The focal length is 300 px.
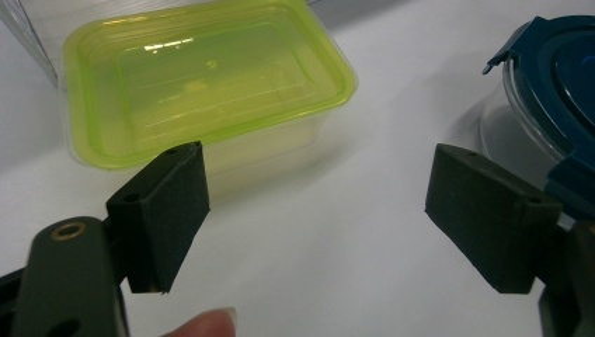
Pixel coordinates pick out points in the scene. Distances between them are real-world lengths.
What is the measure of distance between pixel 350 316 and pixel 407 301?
33 mm

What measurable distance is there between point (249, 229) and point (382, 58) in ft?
0.618

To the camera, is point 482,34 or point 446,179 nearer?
point 446,179

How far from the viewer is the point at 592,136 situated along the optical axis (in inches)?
6.09

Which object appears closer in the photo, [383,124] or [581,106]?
[581,106]

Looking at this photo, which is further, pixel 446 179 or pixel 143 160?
pixel 143 160

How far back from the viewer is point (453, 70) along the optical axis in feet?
0.869

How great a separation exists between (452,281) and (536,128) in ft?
0.313

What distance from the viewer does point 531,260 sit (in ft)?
0.243

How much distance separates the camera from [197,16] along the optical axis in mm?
194

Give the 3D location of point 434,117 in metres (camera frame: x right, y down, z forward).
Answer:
(0.107, -0.039, 0.235)

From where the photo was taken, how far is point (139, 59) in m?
0.195

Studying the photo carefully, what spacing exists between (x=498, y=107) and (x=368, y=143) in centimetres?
12.1

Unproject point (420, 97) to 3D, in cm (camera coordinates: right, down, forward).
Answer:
(10.0, -5.7, 24.4)

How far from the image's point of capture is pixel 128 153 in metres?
0.151

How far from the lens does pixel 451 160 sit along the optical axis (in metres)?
0.091

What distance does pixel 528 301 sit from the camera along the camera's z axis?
0.170 meters

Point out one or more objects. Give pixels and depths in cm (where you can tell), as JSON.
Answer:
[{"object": "blue lid", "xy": [560, 90], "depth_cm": 16.9}, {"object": "green container", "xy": [204, 77]}]
